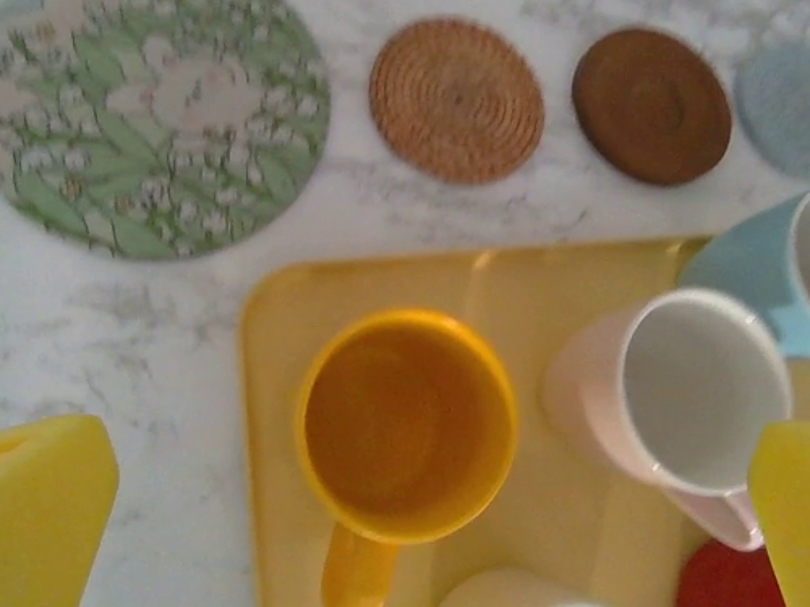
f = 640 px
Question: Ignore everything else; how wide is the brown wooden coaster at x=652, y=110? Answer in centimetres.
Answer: Approx. 10.8 cm.

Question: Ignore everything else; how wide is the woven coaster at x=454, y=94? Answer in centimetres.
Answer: Approx. 10.7 cm.

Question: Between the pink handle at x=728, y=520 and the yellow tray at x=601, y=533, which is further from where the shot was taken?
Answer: The yellow tray.

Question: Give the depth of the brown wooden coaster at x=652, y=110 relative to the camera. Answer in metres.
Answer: Approx. 0.403 m.

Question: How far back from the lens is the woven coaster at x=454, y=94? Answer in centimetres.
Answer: Approx. 37.4 cm.

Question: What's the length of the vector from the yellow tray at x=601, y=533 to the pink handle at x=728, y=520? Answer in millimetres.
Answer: Approx. 81 mm.

